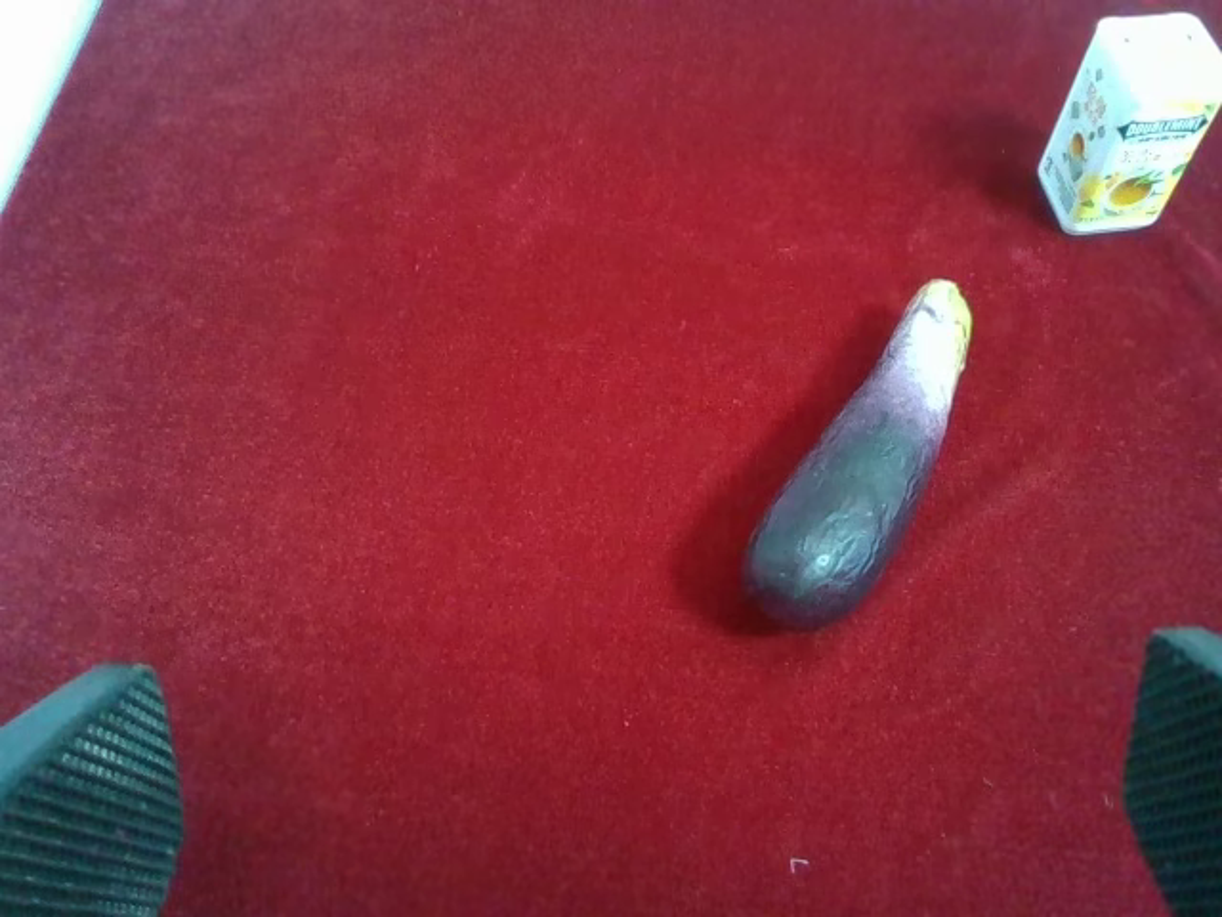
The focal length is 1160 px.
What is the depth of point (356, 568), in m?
0.40
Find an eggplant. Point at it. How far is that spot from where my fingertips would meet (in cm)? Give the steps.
Where the fingertips would meet: pixel (652, 731), depth ≈ 12.0 cm
Eggplant: pixel (825, 543), depth ≈ 36.9 cm
Forward = object depth − fingertip depth = 36.9 − 12.0 = 24.9 cm
Right of the fingertips ≈ 6.3 cm
Down from the fingertips ≈ -0.2 cm
Total distance = √(forward² + right² + down²) = √(24.9² + 6.3² + (-0.2)²) = 25.7 cm
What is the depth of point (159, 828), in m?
0.12
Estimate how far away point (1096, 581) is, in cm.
41.0
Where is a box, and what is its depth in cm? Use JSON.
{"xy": [1142, 100], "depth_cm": 44.0}
